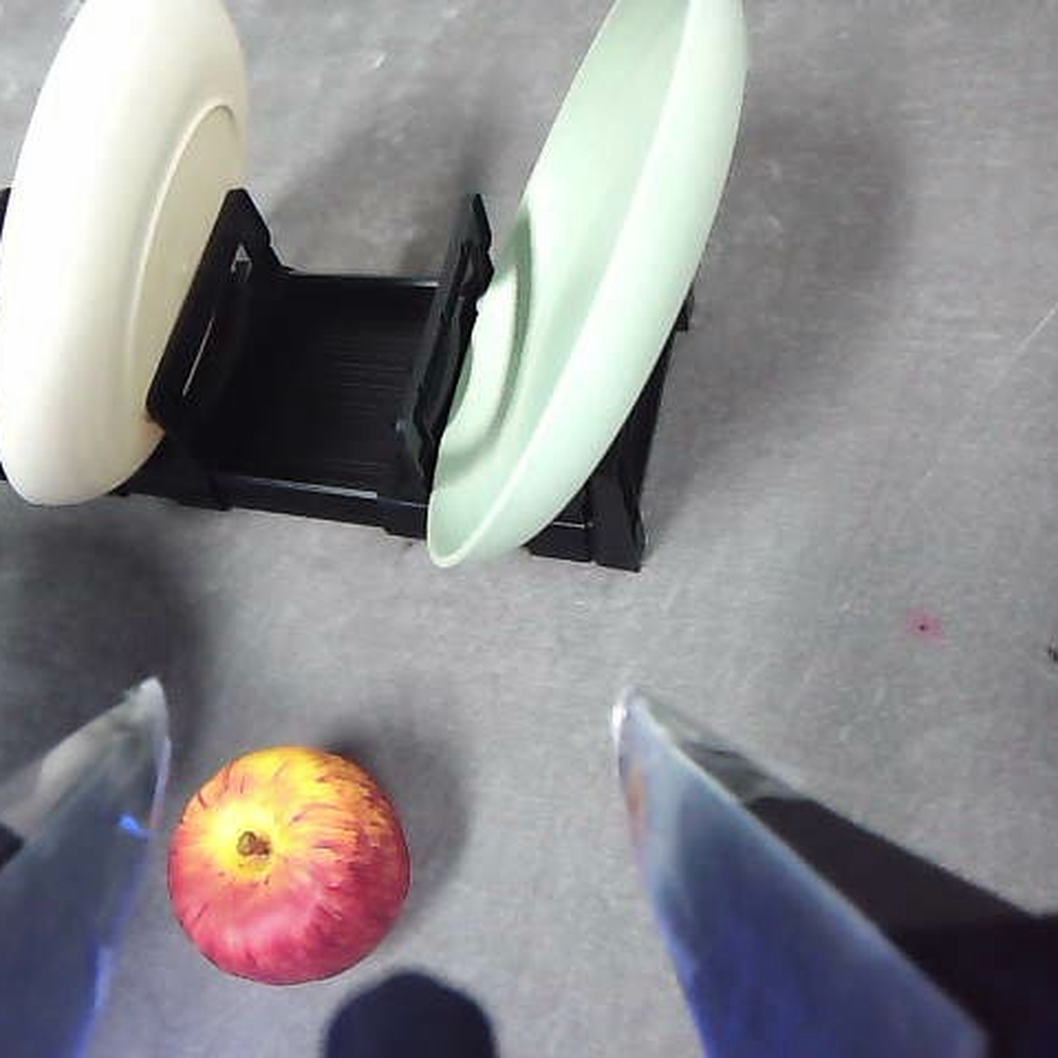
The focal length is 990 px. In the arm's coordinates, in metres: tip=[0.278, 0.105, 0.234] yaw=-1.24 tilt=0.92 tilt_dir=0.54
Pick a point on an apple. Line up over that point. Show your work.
Apple: pixel (287, 862)
Where the gripper would land: (573, 938)
Error right in the image ≈ -0.076 m
Error up in the image ≈ 0.016 m
Image right, in the arm's axes = (cos(yaw), sin(yaw)) = (cos(-1.24), sin(-1.24)) = (0.325, -0.946)
Image up, in the arm's axes = (-sin(yaw), cos(yaw)) = (0.946, 0.325)
Move = error right × image right + error up × image up = -0.076 × (0.325, -0.946) + 0.016 × (0.946, 0.325) = (-0.010, 0.077) m
Target = tip + move = (0.278, 0.105) + (-0.010, 0.077) = (0.268, 0.182) m
Length of the move = √((-0.010)² + 0.077²) = 0.078 m
Lined up before the move (within 0.02 m)? 0.078 ≥ 0.02, so no
